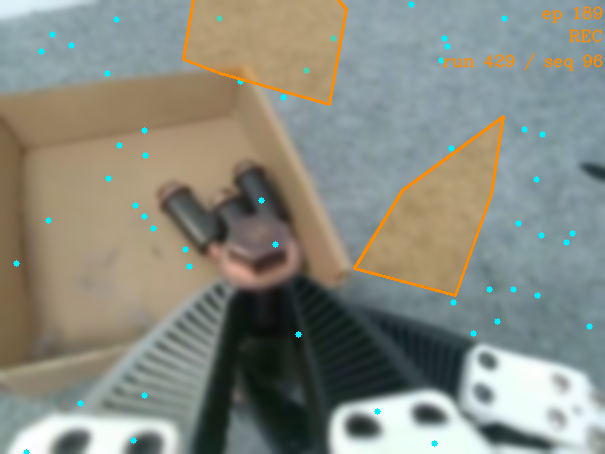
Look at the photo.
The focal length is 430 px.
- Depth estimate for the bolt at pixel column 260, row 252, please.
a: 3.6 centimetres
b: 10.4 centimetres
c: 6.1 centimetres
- b
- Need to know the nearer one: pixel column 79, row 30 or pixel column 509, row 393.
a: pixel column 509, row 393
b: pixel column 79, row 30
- a
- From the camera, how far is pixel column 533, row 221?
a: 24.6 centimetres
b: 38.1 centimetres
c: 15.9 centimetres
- a
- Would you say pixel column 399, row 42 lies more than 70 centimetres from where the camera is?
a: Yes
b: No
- b
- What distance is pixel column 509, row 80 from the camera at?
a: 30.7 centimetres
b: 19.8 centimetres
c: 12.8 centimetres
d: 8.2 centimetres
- a
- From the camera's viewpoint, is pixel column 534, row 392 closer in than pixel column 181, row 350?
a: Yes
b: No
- b
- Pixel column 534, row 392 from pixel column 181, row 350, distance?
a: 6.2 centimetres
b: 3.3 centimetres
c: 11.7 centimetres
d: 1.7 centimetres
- c
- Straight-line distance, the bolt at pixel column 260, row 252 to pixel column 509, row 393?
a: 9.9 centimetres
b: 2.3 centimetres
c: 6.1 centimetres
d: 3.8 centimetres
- a
